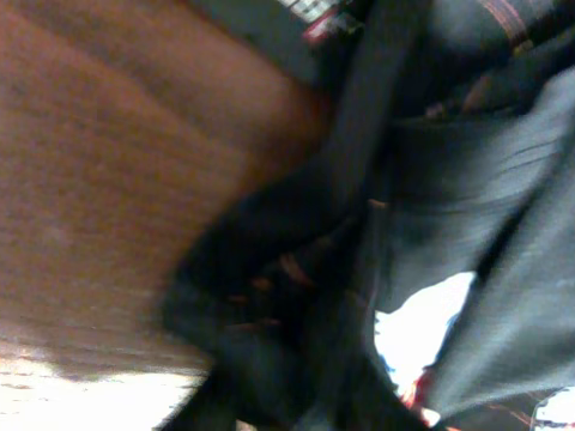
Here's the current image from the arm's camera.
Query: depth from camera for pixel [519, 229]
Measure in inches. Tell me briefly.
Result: Somewhere near 4.1 inches.
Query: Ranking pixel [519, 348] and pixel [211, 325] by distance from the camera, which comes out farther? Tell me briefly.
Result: Pixel [519, 348].
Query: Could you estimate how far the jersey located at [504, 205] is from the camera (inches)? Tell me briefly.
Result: Around 3.9 inches.
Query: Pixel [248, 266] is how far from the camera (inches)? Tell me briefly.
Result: Close to 3.4 inches.
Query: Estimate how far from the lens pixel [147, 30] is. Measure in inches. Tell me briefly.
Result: Around 2.7 inches.
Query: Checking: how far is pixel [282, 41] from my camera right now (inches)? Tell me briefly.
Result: The camera is 3.0 inches from pixel [282, 41].
